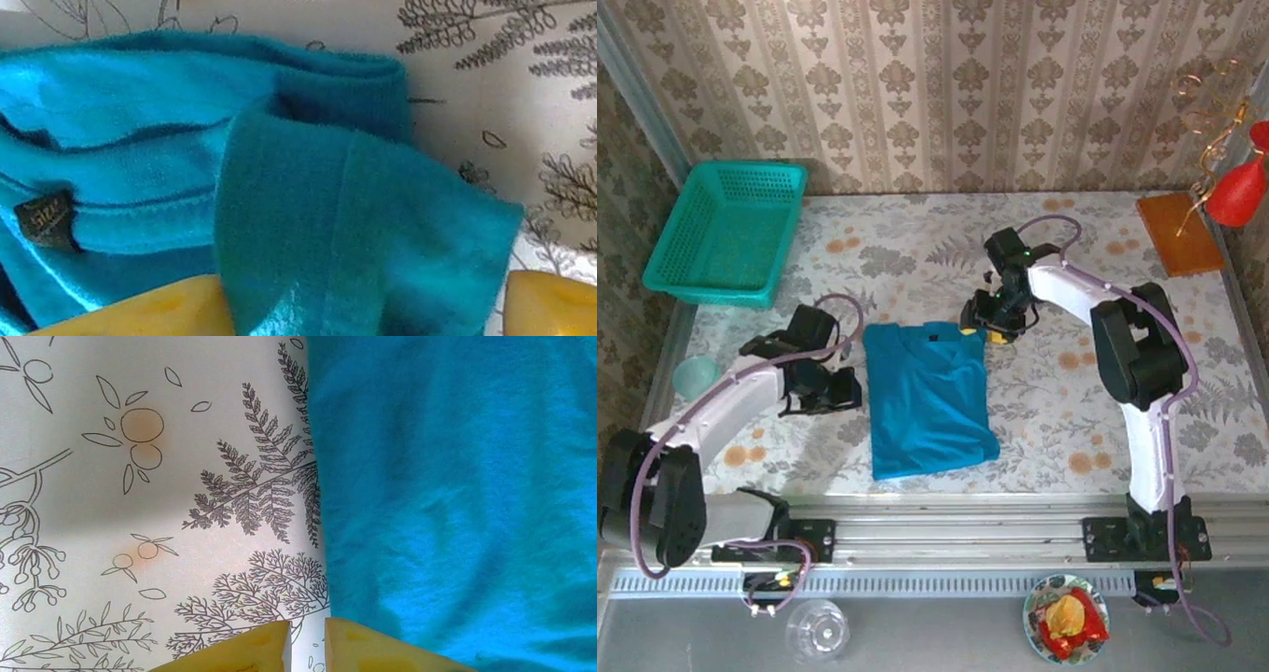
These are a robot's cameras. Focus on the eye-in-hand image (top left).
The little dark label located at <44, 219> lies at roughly 13 centimetres from the camera.
